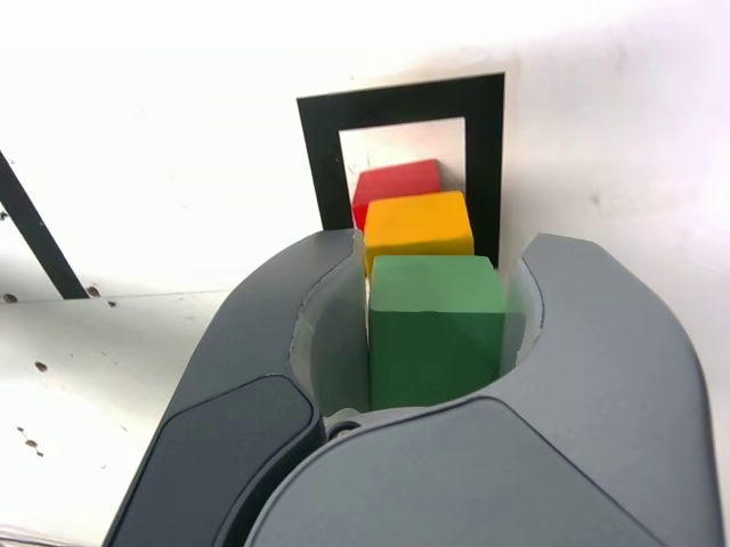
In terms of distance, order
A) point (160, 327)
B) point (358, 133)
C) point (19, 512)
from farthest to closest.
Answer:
point (19, 512) > point (160, 327) > point (358, 133)

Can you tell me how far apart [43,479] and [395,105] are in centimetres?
49.6

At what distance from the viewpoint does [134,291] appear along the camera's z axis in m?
0.29

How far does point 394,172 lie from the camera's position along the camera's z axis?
8.67 inches

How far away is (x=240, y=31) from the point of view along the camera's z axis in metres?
0.20

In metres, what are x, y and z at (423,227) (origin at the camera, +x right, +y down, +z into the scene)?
(0.024, -0.018, 0.169)

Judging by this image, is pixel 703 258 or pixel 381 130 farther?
pixel 703 258

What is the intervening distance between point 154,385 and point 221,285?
0.12m

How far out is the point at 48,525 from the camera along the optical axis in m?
0.50

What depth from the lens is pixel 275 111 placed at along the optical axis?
0.22m

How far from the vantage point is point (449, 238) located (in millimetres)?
160

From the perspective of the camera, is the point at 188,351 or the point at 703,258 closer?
the point at 703,258

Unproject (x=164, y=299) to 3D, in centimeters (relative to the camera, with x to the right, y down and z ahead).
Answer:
(-13.0, 1.7, 29.3)

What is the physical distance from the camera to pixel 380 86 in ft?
0.68

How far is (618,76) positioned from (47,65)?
270 mm

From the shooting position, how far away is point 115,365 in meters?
0.34

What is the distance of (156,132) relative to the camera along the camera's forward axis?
230 millimetres

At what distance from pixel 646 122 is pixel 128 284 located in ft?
1.01

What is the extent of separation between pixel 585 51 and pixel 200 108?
181mm

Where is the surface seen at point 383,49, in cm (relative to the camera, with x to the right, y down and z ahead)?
(1.0, -10.1, 19.9)

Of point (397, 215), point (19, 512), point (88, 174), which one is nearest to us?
point (397, 215)

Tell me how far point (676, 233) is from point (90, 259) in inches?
13.49

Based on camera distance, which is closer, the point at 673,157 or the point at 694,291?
the point at 673,157
